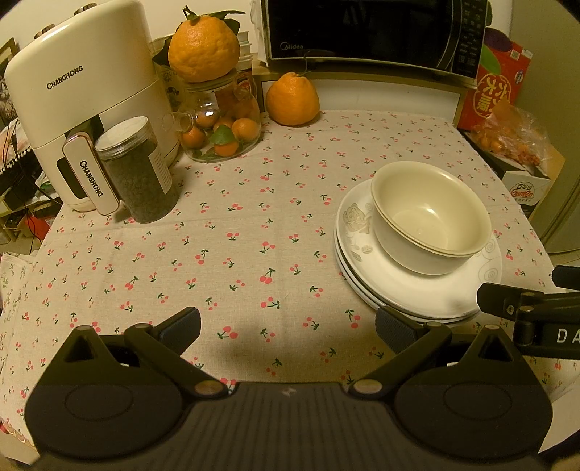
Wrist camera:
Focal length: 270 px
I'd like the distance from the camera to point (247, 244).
28.6 centimeters
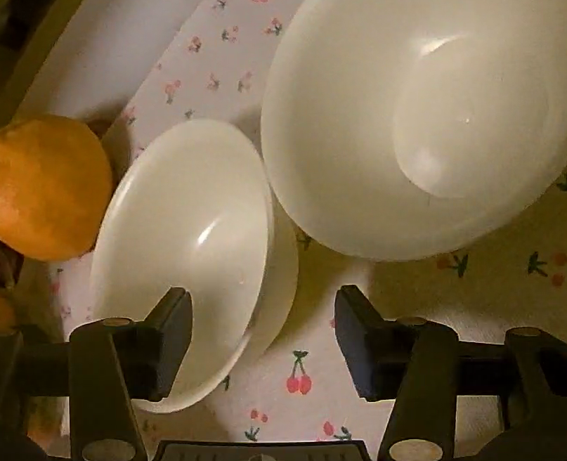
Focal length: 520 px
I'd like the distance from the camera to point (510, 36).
16.2 centimeters
